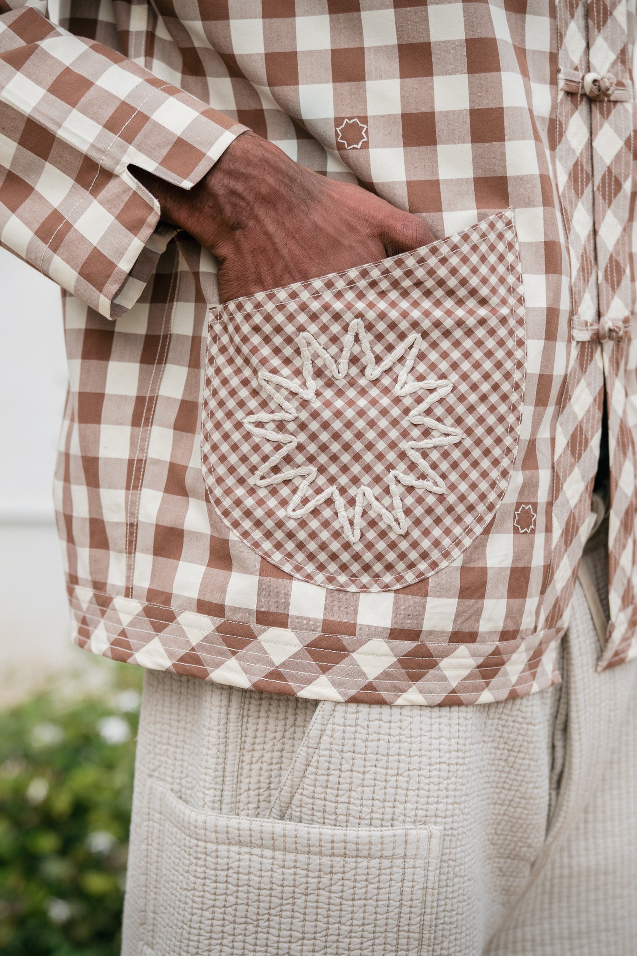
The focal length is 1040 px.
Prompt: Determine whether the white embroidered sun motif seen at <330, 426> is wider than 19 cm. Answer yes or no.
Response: No.

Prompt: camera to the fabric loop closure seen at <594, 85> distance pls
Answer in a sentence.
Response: In camera coordinates, the fabric loop closure seen at <594, 85> has a depth of 60.4 cm.

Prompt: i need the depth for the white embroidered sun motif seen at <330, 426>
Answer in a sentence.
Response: From the look of it, the white embroidered sun motif seen at <330, 426> is 55.4 cm from the camera.

